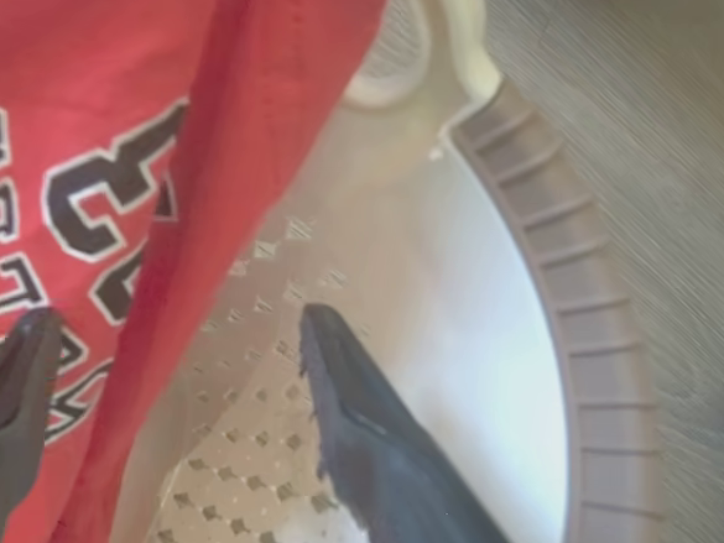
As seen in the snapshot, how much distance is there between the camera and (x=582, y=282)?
9.9 cm

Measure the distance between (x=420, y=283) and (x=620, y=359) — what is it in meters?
0.03

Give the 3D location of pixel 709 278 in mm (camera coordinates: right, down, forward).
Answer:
(216, 4, 451)

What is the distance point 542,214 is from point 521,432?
38 millimetres

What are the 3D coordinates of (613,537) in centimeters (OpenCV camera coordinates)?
(3.6, 4.0, 10.3)

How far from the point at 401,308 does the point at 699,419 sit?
0.36 meters

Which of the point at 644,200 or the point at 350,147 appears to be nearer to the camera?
the point at 350,147

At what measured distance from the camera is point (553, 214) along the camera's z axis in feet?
0.32

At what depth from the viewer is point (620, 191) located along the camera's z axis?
0.42 m

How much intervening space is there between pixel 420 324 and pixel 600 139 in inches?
13.79

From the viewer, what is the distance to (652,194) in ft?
1.44

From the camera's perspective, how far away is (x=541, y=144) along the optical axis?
9.4 cm

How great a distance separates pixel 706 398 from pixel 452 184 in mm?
383

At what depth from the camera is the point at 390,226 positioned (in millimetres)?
113

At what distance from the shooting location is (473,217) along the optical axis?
0.333ft

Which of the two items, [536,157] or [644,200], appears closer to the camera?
[536,157]

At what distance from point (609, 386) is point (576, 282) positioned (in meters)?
0.02

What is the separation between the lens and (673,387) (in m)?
0.41

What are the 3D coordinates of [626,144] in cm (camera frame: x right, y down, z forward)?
(16.6, -8.3, 44.1)

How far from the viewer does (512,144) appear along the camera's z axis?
0.307ft
